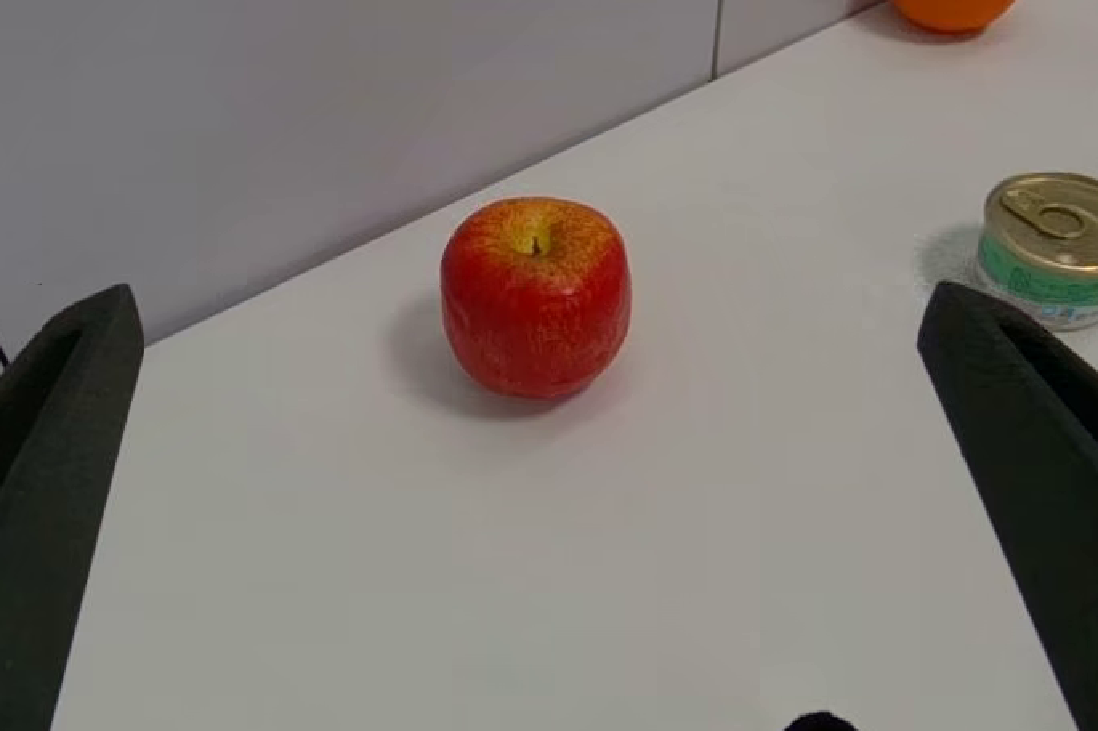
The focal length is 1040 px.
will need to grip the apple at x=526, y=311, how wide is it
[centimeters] 7.4
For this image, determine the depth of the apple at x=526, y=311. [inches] 15.5
